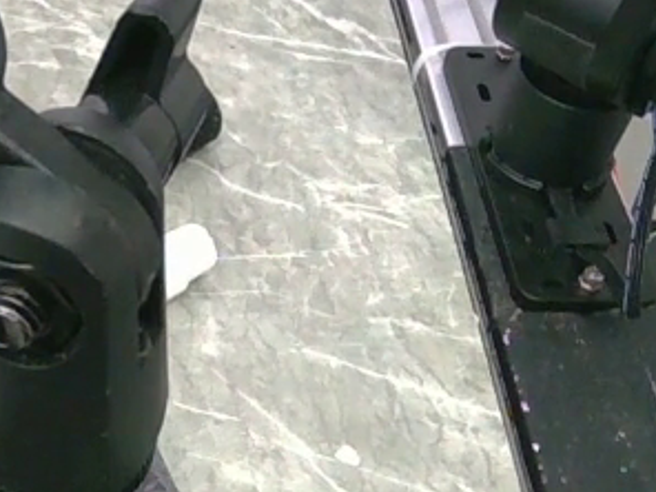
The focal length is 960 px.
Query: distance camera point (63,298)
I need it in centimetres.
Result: 7.5 centimetres
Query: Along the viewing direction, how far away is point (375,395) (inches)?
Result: 17.6 inches
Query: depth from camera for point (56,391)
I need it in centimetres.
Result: 8.2 centimetres
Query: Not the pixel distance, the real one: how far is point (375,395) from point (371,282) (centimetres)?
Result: 6.8 centimetres
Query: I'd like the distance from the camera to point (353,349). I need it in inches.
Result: 18.3 inches
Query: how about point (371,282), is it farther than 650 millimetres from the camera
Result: No
